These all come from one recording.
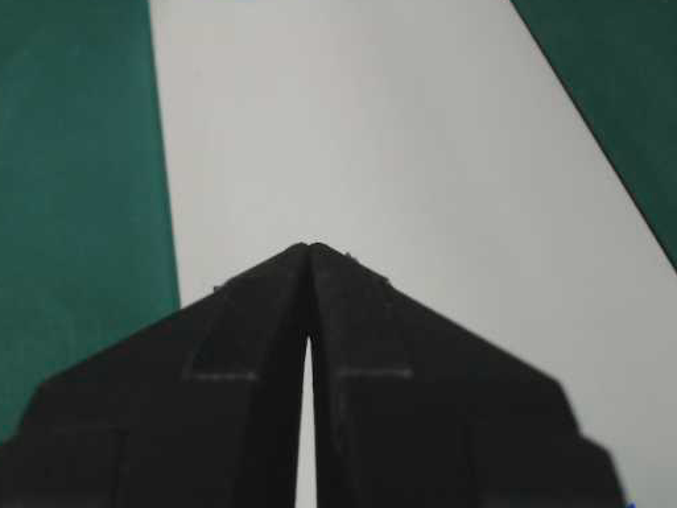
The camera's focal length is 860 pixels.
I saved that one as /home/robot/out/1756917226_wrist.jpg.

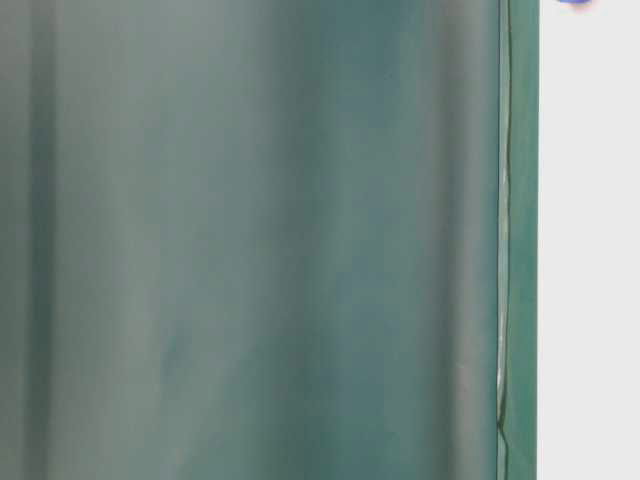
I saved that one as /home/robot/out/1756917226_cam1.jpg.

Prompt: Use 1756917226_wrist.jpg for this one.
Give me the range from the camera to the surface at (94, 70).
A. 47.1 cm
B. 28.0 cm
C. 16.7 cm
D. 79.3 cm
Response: A

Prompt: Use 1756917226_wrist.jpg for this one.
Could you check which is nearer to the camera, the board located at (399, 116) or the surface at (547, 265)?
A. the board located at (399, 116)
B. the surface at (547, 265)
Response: B

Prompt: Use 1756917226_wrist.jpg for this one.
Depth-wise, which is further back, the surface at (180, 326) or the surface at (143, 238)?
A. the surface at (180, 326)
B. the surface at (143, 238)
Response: B

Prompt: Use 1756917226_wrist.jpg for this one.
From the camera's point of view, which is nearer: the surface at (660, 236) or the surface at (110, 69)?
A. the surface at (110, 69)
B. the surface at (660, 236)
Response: B

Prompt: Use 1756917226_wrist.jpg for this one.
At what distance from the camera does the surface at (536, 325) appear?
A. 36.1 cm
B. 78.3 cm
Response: A

